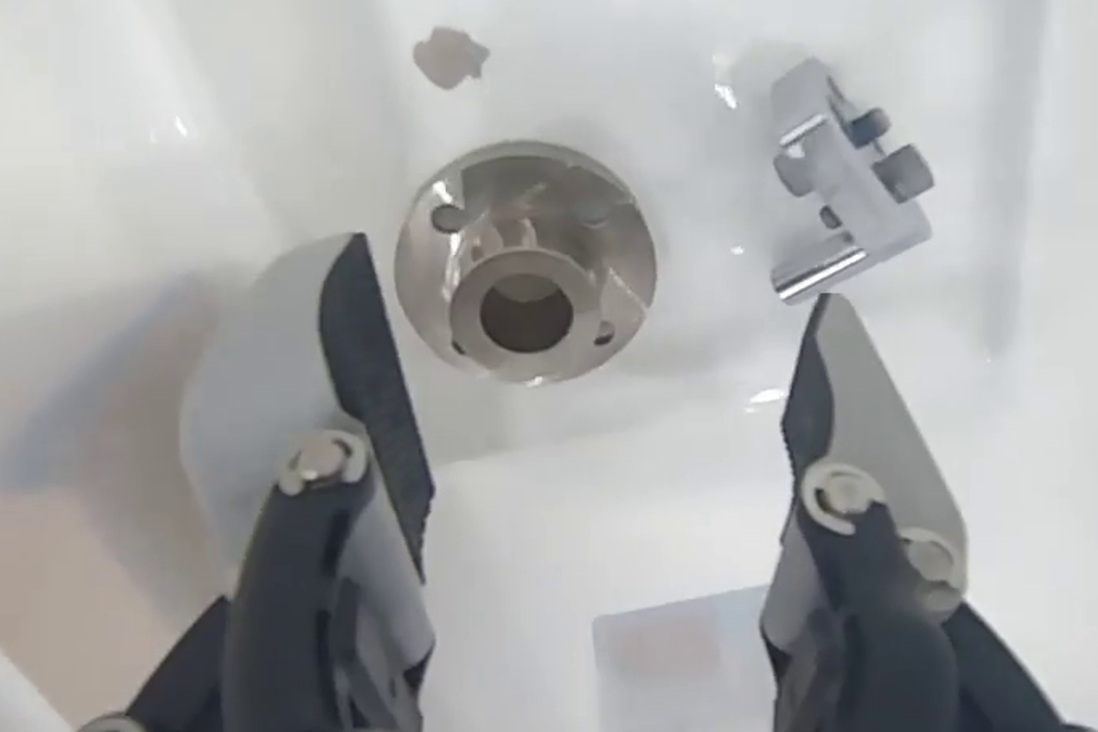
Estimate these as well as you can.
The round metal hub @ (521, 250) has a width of 4.9 centimeters.
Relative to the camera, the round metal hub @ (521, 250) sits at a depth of 13.9 centimeters.
